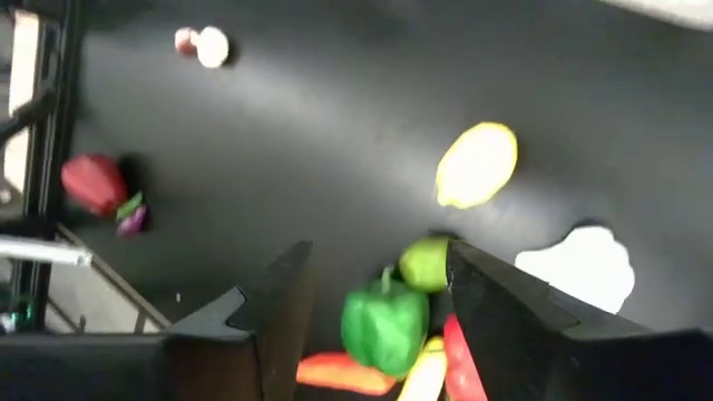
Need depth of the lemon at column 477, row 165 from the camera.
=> It's 268 mm away.
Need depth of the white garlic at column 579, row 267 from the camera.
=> It's 243 mm away.
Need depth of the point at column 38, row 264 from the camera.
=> It's 651 mm away.
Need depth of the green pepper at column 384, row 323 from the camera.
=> It's 294 mm away.
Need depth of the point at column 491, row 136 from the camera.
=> It's 267 mm away.
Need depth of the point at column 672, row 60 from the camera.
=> It's 241 mm away.
